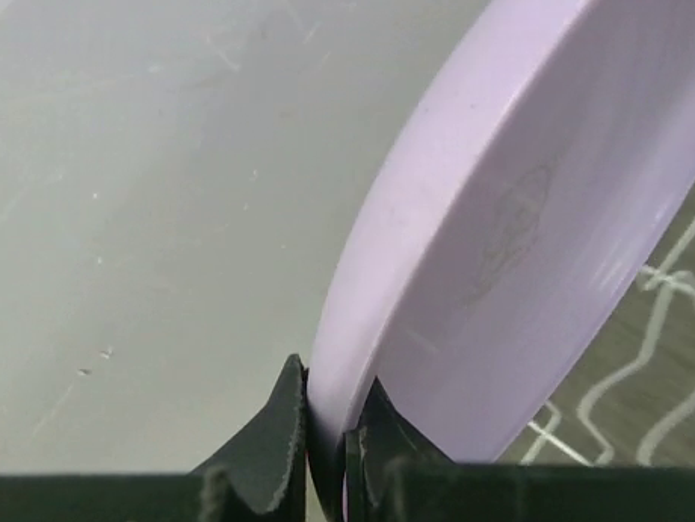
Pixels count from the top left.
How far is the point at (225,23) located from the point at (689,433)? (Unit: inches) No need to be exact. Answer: Around 12in.
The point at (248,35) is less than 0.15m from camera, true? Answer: No
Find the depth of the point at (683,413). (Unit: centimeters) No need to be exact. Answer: It's 32cm away.
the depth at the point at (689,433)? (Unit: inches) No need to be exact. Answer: Roughly 12in.
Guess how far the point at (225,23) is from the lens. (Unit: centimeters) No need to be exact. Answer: The depth is 27cm.
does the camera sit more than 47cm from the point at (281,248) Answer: No
